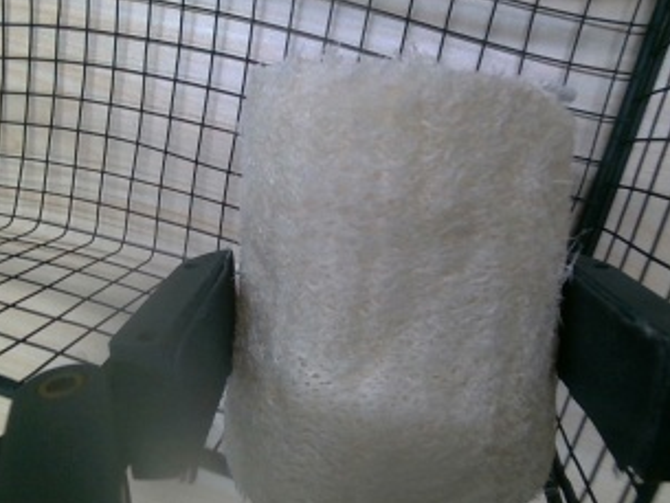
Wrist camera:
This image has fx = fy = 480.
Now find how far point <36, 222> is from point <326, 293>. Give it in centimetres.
roughly 18.4 centimetres
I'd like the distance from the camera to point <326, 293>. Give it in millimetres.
roughly 66 millimetres
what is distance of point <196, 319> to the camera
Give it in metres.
roughly 0.076 metres
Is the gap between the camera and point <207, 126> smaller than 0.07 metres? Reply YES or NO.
NO
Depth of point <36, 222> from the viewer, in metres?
roughly 0.202 metres
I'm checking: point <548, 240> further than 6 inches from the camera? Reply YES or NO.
NO
